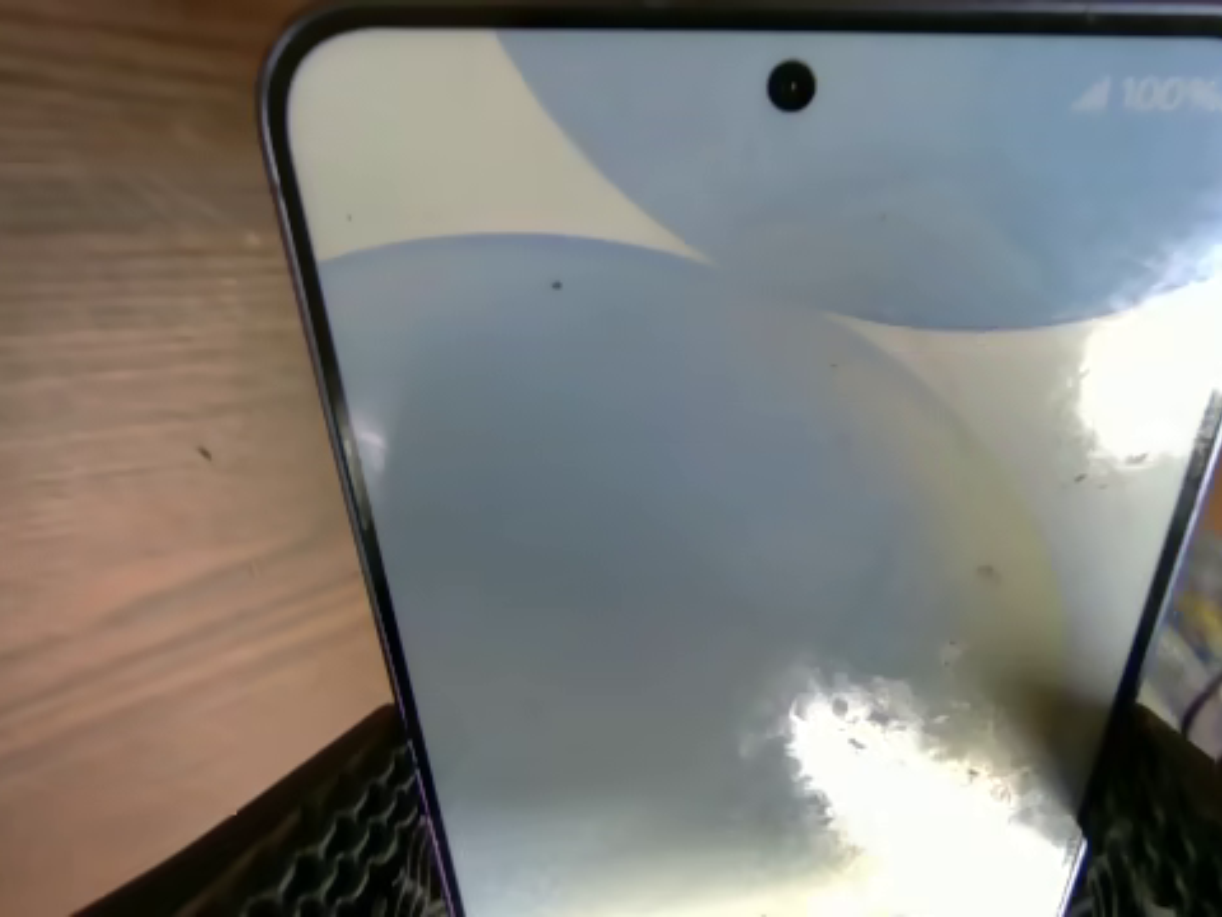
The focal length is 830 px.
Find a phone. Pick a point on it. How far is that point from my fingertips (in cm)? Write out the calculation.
Where the fingertips would meet: pixel (719, 753), depth ≈ 9.5 cm
Phone: pixel (785, 281), depth ≈ 6.6 cm
Ahead = object depth - fingertip depth = 6.6 - 9.5 = -2.9 cm
Right of the fingertips ≈ 0.6 cm
Down from the fingertips ≈ -4.8 cm
Distance = √(ahead² + right² + down²) = √((-2.9)² + 0.6² + (-4.8)²) = 5.6 cm
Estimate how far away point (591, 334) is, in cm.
6.8
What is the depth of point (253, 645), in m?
0.23
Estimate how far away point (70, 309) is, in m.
0.15
